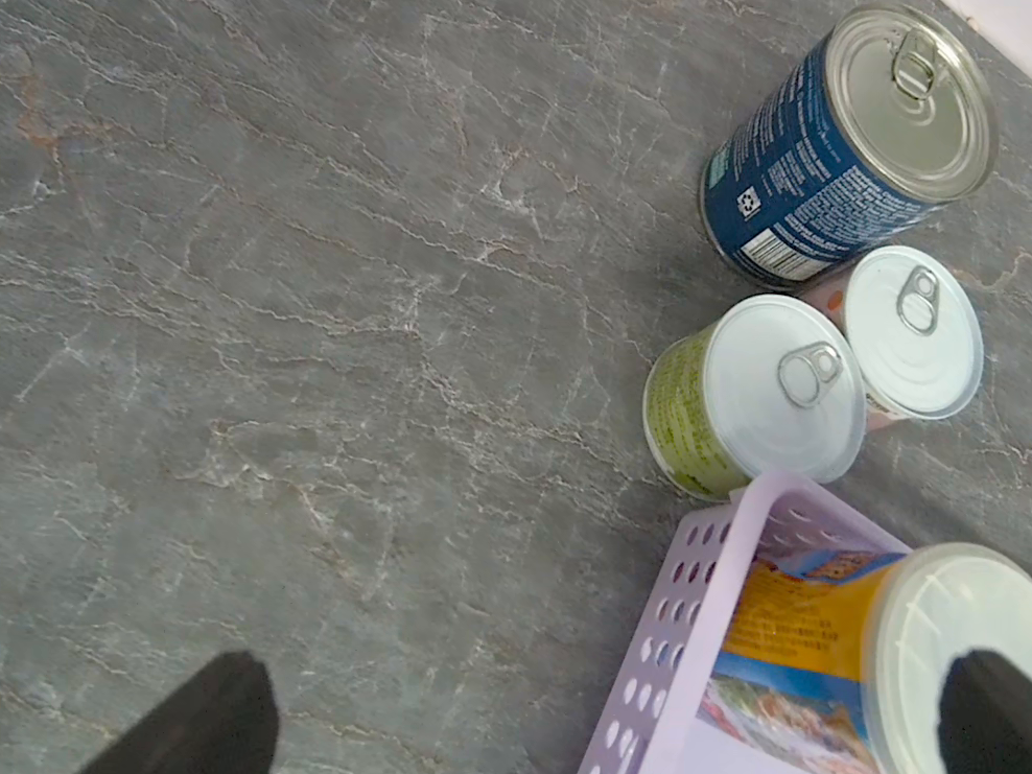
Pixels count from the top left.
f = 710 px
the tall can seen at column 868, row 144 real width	7.6 centimetres.
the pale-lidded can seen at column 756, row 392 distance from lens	27.9 centimetres.
